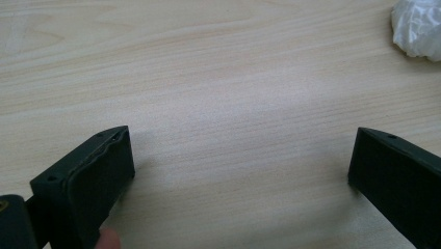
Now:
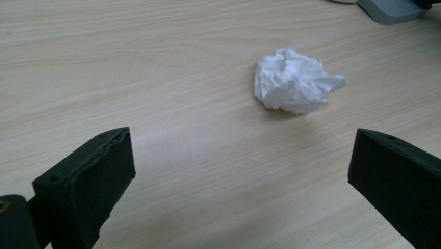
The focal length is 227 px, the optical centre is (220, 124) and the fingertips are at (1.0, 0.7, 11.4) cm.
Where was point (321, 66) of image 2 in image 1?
out of view
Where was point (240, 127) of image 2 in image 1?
[374, 76]
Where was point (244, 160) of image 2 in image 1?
[382, 113]
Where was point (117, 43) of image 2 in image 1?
out of view
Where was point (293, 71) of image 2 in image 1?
out of view
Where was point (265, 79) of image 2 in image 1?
[417, 18]
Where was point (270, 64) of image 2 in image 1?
[426, 0]
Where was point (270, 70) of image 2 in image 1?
[427, 6]
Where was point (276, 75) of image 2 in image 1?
[438, 12]
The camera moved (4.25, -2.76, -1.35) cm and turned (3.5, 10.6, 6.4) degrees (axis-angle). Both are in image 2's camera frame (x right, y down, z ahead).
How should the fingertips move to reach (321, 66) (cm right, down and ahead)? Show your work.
Match in image 1: out of view, so can't triangulate
Depth by eye ≈ 15.0 cm
Right of the camera = (x − centre x) × depth ÷ focal length = (321 − 220) × 15.0 ÷ 227 = 6.7 cm
Down from the camera = (y − centre y) × depth ÷ focal length = (66 − 124) × 15.0 ÷ 227 = -3.8 cm
Offset = (right, down, depth) − fingertips = (6.7, -3.8, 15.0) − (1.0, 0.7, 11.4) = (5.7, -4.5, 3.6) cm
Between the fingers? no
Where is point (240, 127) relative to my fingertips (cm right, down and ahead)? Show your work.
Match in image 1: (374, 76)
Lens distortion: small
Without the rotation = (374, 76) rotated by (-3.5, -10.6, -6.4) degrees = (313, 81)
Disparity in x = 313 − 240 = 73 px
Pixels from centre = 313 − 220 = 93 px
Depth = (focal length × move right − pixels from centre × move ahead) ÷ disparity = (227 × 4.25 − 93 × (-1.35)) ÷ 73 = (964.75 − (-125.55)) ÷ 73 = 1090.3 ÷ 73 = 14.9 cm
Right of the camera = (x − centre x) × depth ÷ focal length = (240 − 220) × 14.9 ÷ 227 = 1.3 cm
Down from the camera = (y − centre y) × depth ÷ focal length = (127 − 124) × 14.9 ÷ 227 = 0.2 cm
Offset = (right, down, depth) − fingertips = (1.3, 0.2, 14.9) − (1.0, 0.7, 11.4) = (0.3, -0.5, 3.5) cm
Between the fingers? no
